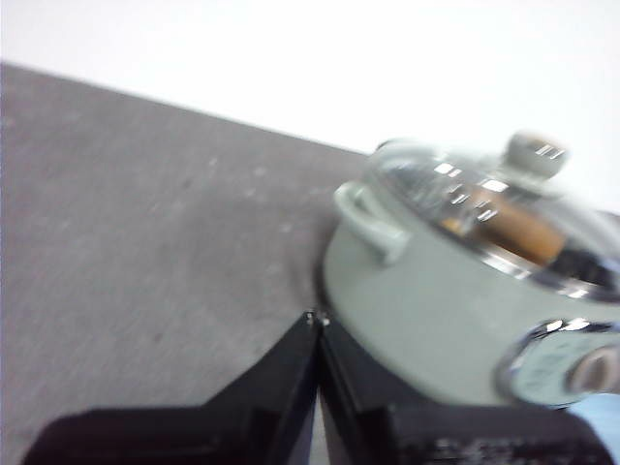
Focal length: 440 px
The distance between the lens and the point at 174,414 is 2.2 inches.
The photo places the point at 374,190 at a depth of 13.2 inches.
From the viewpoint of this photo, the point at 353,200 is 13.8 inches away.
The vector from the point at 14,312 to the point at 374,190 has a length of 10.4 inches.
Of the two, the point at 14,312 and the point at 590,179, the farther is the point at 590,179.
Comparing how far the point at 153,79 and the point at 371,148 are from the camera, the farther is the point at 371,148.
